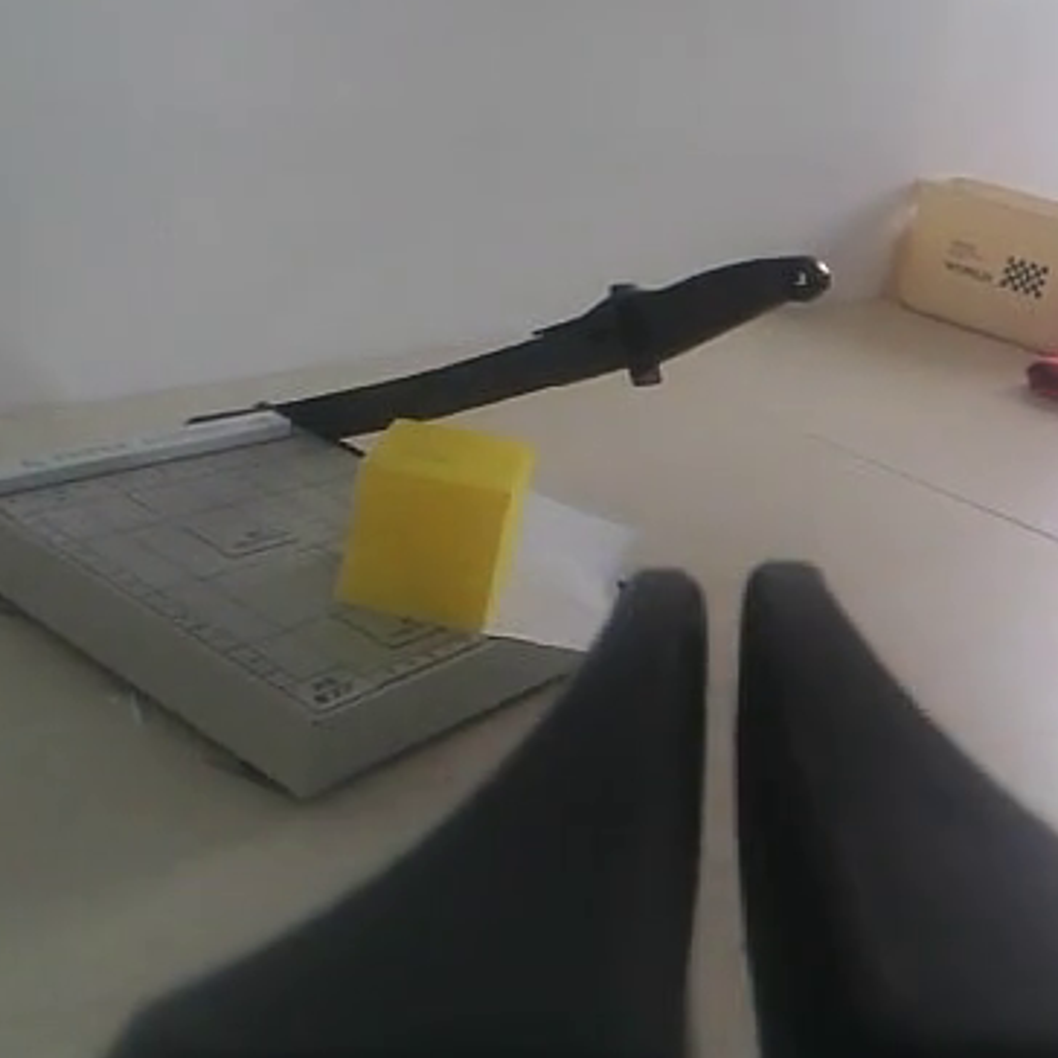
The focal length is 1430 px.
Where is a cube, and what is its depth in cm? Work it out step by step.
Position in the image: (437, 501)
Endpoints: (413, 616), (454, 429)
Apparent span = √((454 − 413)² + (616 − 429)²) = 191 px
Real span ≈ 8.0 cm
Depth = focal length × real span / apparent span = 1430 × 8.0 / 191 = 59.9 cm
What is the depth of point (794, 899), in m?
0.085
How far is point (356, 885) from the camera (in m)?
0.456
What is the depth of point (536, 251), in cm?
106.1
